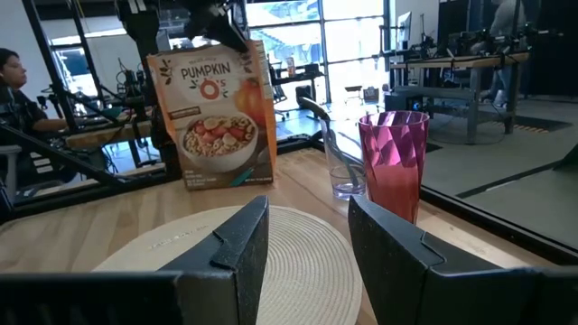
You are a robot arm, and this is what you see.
Between the spot at pixel (424, 281) and the spot at pixel (85, 111), the more distant from the lens is the spot at pixel (85, 111).
The depth of the spot at pixel (509, 212) is 184 cm.
From the viewpoint, the spot at pixel (517, 176) is farther than the spot at pixel (290, 237) by approximately 184 cm.
In the real scene, the spot at pixel (424, 281) and the spot at pixel (290, 237) are separated by 38 cm, point to point.
The spot at pixel (31, 46) has a depth from the camera of 353 cm.
Seen from the camera, the spot at pixel (489, 153) lies at a depth of 277 cm.
